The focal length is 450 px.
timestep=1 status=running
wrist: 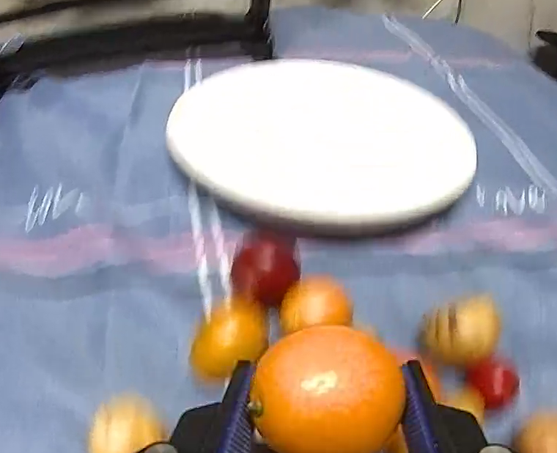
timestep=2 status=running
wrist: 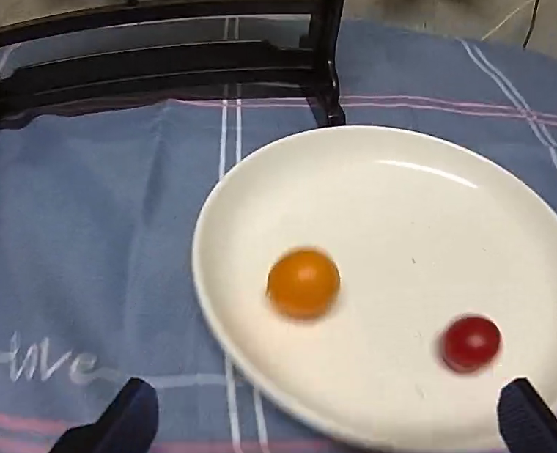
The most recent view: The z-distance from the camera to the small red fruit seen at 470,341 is 21.6 centimeters.
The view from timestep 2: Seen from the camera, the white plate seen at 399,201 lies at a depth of 32.5 centimeters.
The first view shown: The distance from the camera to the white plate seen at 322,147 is 38.6 centimeters.
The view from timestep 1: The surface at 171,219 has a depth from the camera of 31.0 centimeters.
